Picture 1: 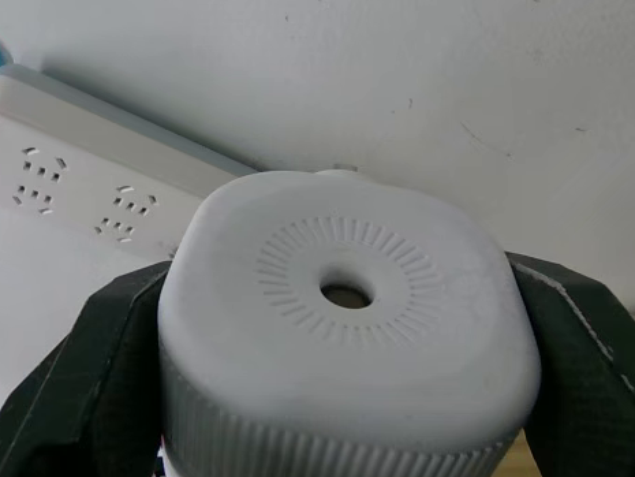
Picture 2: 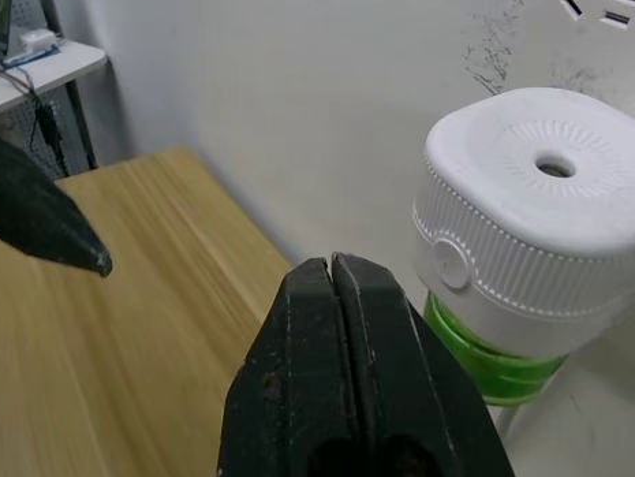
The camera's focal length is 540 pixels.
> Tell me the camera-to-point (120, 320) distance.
approx. 40.8 centimeters
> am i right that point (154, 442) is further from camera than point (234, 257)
no
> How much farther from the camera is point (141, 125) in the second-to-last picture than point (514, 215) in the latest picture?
10.5 centimeters
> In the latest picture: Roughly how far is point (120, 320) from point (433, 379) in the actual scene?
approx. 38.2 centimeters
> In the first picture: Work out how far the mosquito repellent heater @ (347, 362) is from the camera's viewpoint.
approx. 7.0 centimeters
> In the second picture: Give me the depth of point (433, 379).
approx. 6.8 centimeters
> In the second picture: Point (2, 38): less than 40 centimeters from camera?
no
